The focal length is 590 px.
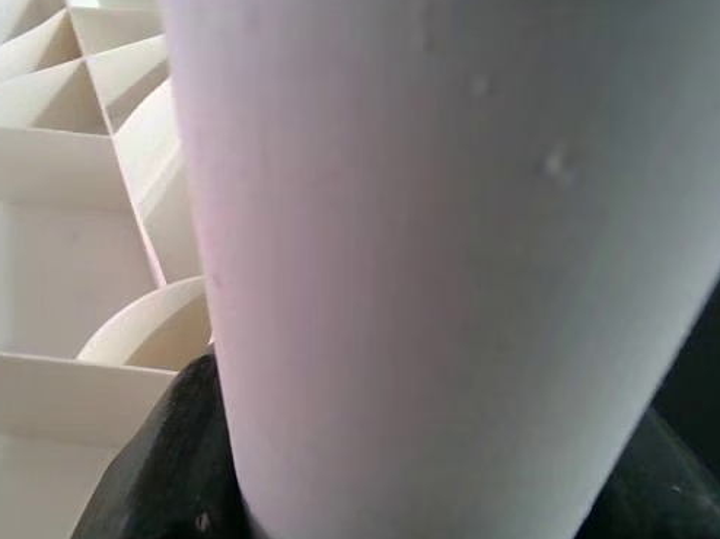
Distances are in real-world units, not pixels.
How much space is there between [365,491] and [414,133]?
3.0 centimetres

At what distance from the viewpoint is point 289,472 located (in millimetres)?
52

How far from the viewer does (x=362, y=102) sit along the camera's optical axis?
39 mm

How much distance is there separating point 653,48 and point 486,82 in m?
0.01

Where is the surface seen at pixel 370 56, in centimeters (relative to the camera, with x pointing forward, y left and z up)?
(3.8, -0.1, 1.4)

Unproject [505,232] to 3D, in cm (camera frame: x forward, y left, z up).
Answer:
(4.3, -1.0, 0.3)

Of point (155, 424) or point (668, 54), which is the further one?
point (155, 424)

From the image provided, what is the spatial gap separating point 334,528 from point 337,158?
3.3cm

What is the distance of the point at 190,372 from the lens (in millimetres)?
73

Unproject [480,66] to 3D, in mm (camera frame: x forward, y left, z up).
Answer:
(37, -7, 13)

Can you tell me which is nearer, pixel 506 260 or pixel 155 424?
pixel 506 260

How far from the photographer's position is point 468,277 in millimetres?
45

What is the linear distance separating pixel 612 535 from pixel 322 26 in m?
0.05

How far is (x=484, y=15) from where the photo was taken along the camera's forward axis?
3.6cm

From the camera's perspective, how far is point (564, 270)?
0.04 m

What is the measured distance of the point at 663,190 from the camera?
0.04 metres

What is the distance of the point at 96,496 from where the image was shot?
6.2 centimetres

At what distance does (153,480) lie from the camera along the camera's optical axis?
58 millimetres
